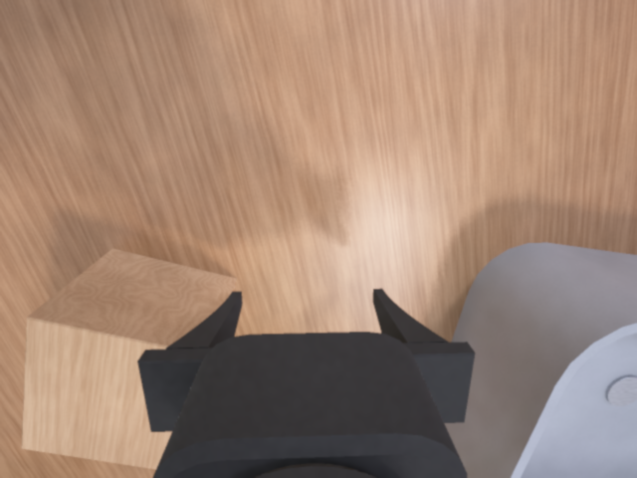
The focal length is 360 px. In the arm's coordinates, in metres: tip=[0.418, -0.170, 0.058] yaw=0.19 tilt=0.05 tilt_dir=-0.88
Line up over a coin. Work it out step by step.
Coin: pixel (622, 390)
Going straight down, the gripper lands at: (305, 262)
Error right in the image ≈ 0.191 m
Error up in the image ≈ -0.090 m
Image right, in the arm's axes = (cos(yaw), sin(yaw)) = (cos(0.19), sin(0.19)) = (0.982, 0.189)
Image up, in the arm's axes = (-sin(yaw), cos(yaw)) = (-0.189, 0.982)
Move = error right × image right + error up × image up = 0.191 × (0.982, 0.189) + (-0.090) × (-0.189, 0.982) = (0.205, -0.052) m
New position = tip + move = (0.418, -0.170) + (0.205, -0.052) = (0.623, -0.222) m
Length of the move = √(0.205² + (-0.052)²) = 0.211 m
Lined up before the move (within 0.02 m)? 0.211 ≥ 0.02, so no
